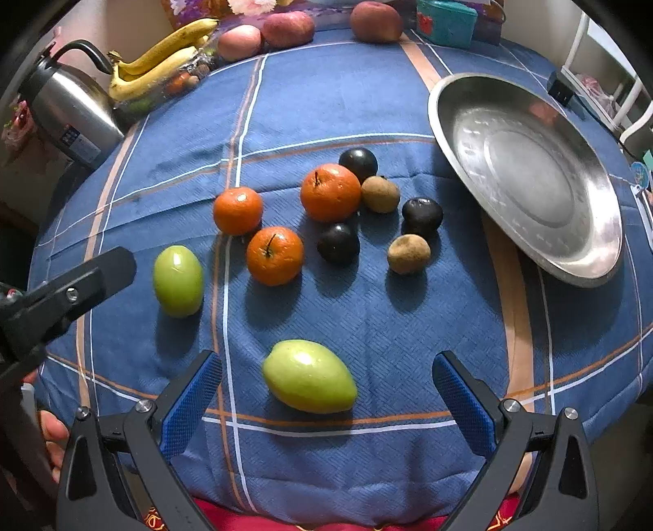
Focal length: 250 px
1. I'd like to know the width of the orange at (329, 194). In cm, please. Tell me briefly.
Best guess: 3.8 centimetres.
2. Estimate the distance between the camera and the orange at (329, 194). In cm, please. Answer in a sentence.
I'd say 14.3 centimetres.
